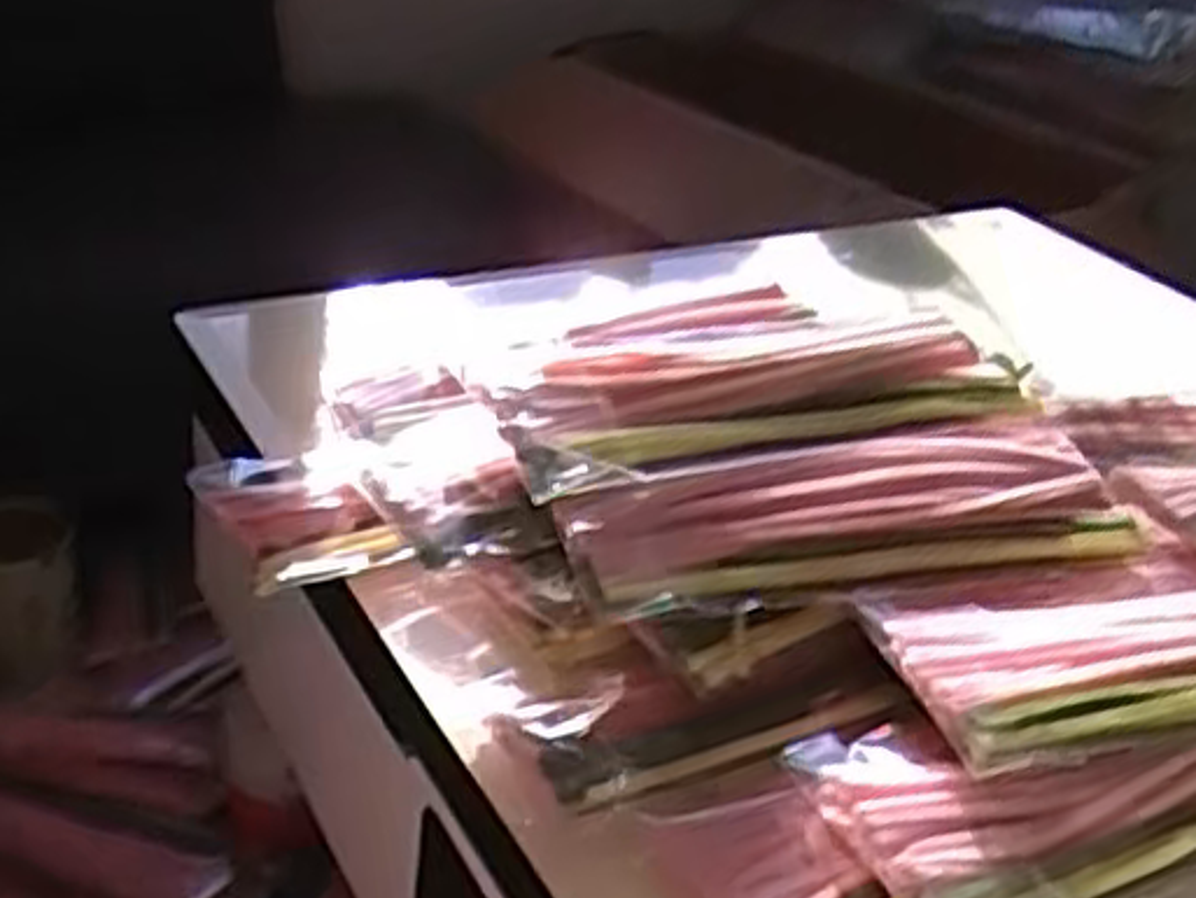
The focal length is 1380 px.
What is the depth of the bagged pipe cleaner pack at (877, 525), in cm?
63.6
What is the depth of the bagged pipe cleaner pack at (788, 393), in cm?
68.4
